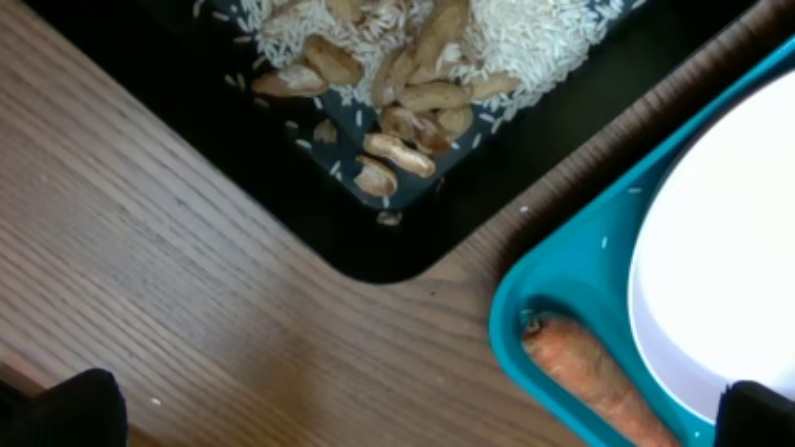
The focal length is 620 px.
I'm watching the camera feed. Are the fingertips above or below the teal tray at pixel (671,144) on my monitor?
Below
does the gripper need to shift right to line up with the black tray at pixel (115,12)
No
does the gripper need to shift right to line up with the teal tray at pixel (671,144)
Yes
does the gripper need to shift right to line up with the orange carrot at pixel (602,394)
Yes
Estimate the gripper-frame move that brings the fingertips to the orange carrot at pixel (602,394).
Right: 79 mm, down: 128 mm, forward: 131 mm
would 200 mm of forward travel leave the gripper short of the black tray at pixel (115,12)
No
